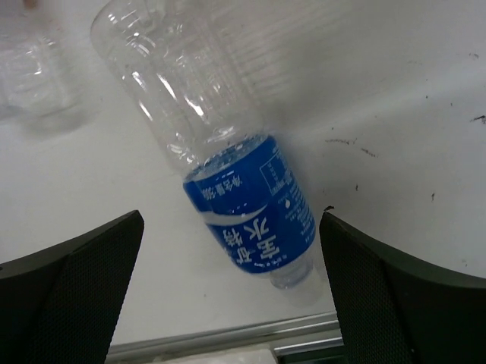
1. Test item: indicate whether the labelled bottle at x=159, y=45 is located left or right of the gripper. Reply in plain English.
For the labelled bottle at x=159, y=45, it's left.
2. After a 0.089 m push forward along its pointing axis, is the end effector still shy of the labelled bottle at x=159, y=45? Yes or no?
Yes.
